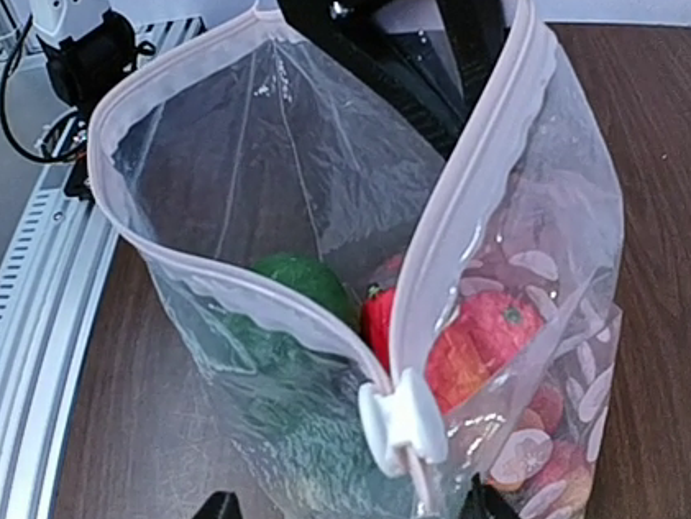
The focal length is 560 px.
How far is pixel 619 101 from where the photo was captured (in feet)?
1.677

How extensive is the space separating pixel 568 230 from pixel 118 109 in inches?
5.90

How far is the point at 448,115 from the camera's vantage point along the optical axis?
0.152 meters

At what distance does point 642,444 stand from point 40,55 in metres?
0.855

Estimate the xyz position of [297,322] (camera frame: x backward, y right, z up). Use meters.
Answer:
(-0.104, -0.009, -0.012)

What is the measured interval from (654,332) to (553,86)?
0.328 meters

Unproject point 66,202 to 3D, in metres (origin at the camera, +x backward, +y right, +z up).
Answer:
(-0.511, -0.281, 0.053)

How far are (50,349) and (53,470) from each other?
106 mm

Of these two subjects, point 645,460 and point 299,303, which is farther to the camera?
point 645,460

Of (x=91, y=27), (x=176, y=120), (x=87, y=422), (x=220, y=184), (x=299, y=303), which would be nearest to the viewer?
(x=299, y=303)

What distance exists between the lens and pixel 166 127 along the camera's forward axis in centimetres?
20.1

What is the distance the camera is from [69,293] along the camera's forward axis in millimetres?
448

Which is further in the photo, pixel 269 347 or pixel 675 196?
pixel 675 196

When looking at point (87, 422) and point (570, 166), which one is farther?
point (87, 422)

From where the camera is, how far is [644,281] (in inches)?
15.59

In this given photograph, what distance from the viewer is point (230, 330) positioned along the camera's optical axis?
12.0cm

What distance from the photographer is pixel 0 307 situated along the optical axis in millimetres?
447

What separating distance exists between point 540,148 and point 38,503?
408 mm

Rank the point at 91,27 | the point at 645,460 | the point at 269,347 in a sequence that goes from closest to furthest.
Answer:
the point at 269,347
the point at 645,460
the point at 91,27

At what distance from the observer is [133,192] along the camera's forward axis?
18.2 centimetres

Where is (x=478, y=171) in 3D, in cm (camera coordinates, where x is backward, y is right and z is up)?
(-10.4, 2.5, 1.7)

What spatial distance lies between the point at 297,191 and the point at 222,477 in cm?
21.2

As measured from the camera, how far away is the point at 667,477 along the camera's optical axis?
31.2 centimetres
